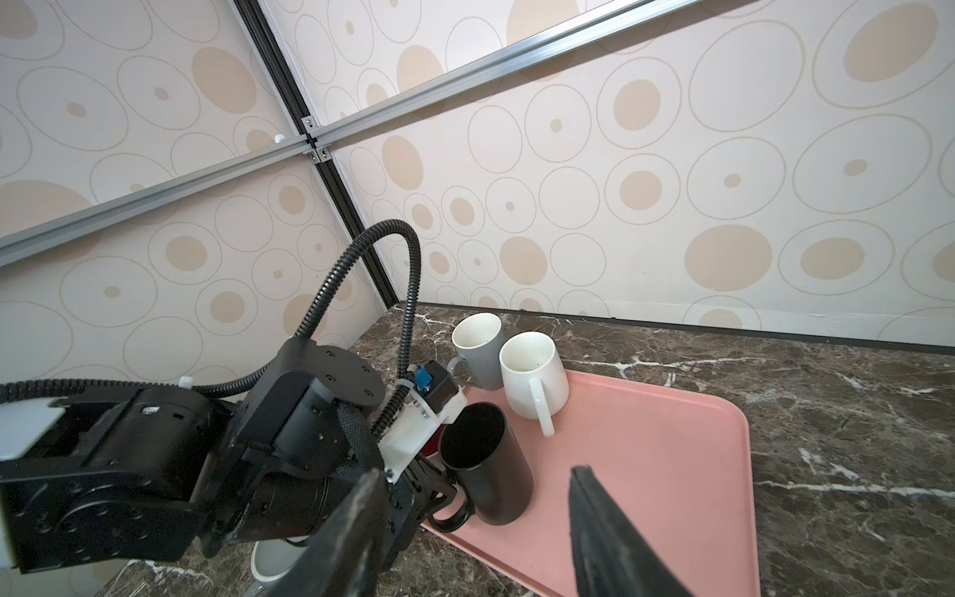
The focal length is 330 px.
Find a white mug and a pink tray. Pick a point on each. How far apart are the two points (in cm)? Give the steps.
White mug: at (538, 382), depth ≈ 43.6 cm
Pink tray: at (661, 442), depth ≈ 40.3 cm
Offset across the image ≈ 15.4 cm
Depth offset = 43.6 − 40.3 = 3.3 cm
Distance = √(offset across the image² + depth offset²) = √(15.4² + 3.3²) = 15.7 cm
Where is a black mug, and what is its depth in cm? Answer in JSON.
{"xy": [479, 446], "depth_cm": 40.9}
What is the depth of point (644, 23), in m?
0.374
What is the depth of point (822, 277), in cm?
44.8
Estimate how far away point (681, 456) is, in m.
0.384
